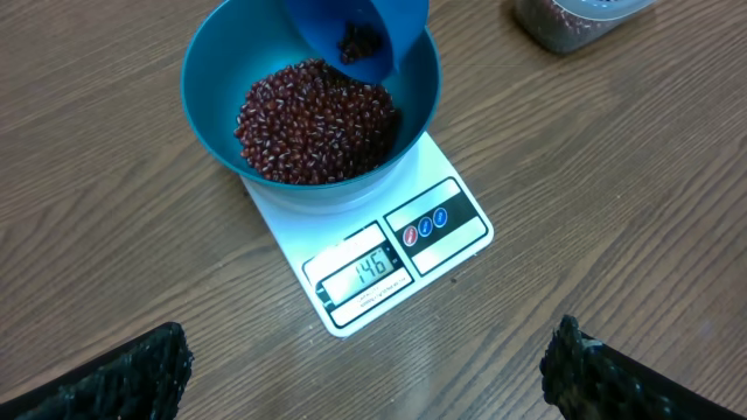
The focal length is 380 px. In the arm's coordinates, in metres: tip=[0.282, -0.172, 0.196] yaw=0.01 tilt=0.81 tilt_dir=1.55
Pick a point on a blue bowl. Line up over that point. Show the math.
Blue bowl: pixel (248, 41)
Where the gripper would land: (364, 350)
Offset right in the image ≈ -0.092 m
Offset up in the image ≈ 0.218 m
Image right, in the arm's axes = (cos(yaw), sin(yaw)) = (cos(0.01), sin(0.01)) = (1.000, 0.010)
Image up, in the arm's axes = (-sin(yaw), cos(yaw)) = (-0.010, 1.000)
Move = offset right * image right + offset up * image up = -0.092 * (1.000, 0.010) + 0.218 * (-0.010, 1.000) = (-0.094, 0.217) m
Target = tip + move = (0.282, -0.172) + (-0.094, 0.217) = (0.188, 0.045) m
Length of the move = sqrt((-0.094)^2 + 0.217^2) = 0.236 m
Lined up to begin with (within 0.02 m)? 0.236 >= 0.02, so no
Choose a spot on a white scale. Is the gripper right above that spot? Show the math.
White scale: pixel (371, 244)
Where the gripper would land: (364, 350)
Offset right in the image ≈ 0.005 m
Offset up in the image ≈ 0.077 m
Image right, in the arm's axes = (cos(yaw), sin(yaw)) = (cos(0.01), sin(0.01)) = (1.000, 0.010)
Image up, in the arm's axes = (-sin(yaw), cos(yaw)) = (-0.010, 1.000)
Move = offset right * image right + offset up * image up = 0.005 * (1.000, 0.010) + 0.077 * (-0.010, 1.000) = (0.004, 0.077) m
Target = tip + move = (0.282, -0.172) + (0.004, 0.077) = (0.286, -0.095) m
Length of the move = sqrt(0.004^2 + 0.077^2) = 0.077 m
Lined up (within 0.02 m)? 0.077 >= 0.02, so no
